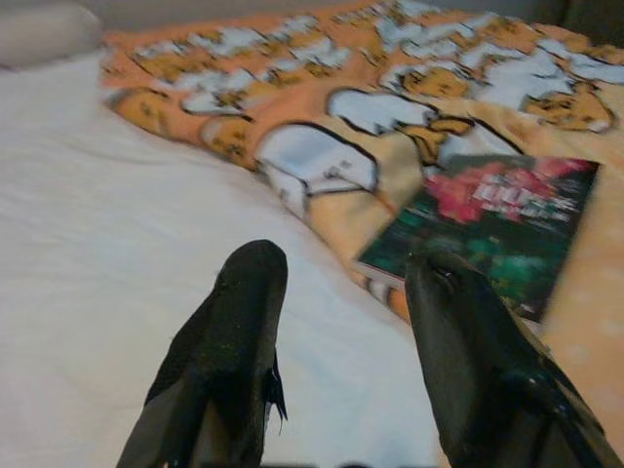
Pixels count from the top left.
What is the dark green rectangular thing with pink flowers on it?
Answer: It looks like a book or magazine with a floral cover.
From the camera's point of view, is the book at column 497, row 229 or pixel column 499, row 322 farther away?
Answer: The book at column 497, row 229
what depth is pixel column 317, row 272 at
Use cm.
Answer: Approx. 36 cm
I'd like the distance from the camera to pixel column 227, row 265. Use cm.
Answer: Approx. 9 cm
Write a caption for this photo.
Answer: A black gripper reaches over a bed where a floral-covered book or magazine lies on an orange cartoon-print blanket.
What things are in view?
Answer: Floral book or magazine, cartoon-print blanket, white sheet, black gripper fingers
